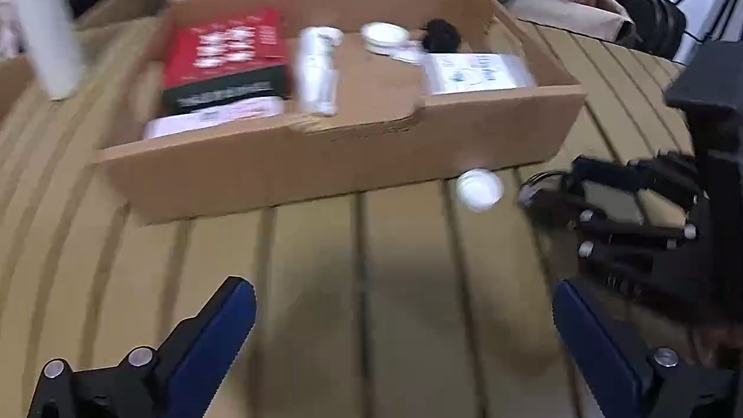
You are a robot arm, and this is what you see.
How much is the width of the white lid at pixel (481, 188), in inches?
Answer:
1.2
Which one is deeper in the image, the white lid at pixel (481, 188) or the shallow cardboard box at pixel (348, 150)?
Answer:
white lid
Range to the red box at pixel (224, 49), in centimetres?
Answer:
26.8
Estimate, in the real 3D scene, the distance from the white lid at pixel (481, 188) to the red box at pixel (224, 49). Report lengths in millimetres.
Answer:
235
